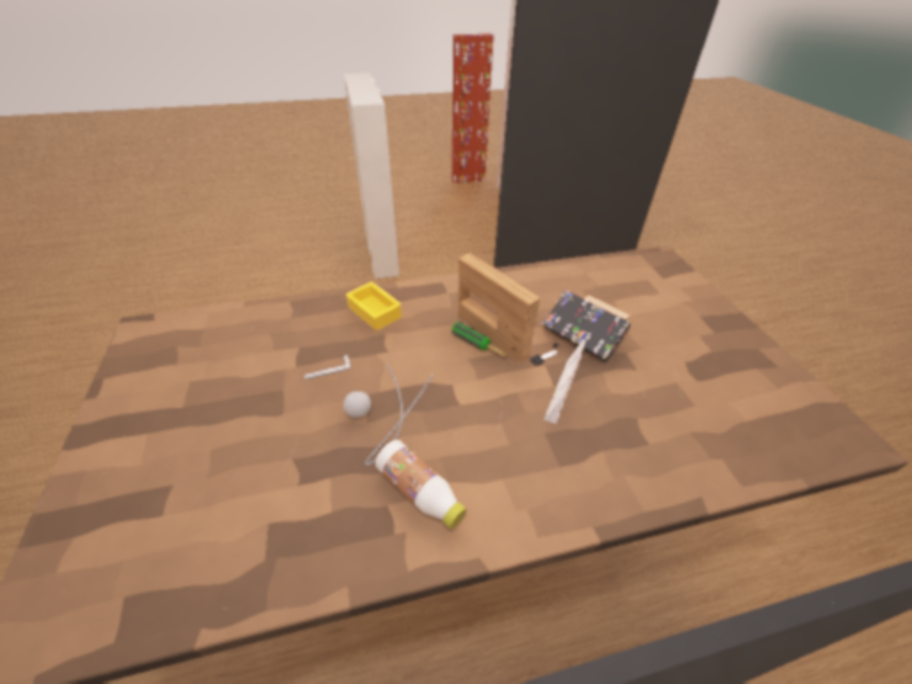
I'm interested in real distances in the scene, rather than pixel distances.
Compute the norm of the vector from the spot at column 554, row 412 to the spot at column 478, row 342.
0.188m
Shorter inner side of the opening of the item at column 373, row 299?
0.047m
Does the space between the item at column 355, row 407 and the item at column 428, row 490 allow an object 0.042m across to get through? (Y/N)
Y
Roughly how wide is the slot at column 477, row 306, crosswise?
0.041m
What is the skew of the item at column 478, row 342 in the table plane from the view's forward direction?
52 deg
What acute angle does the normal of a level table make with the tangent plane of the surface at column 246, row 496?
90 deg
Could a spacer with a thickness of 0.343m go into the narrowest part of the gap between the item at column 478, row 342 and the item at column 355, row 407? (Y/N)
N
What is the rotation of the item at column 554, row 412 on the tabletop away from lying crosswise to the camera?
65 deg
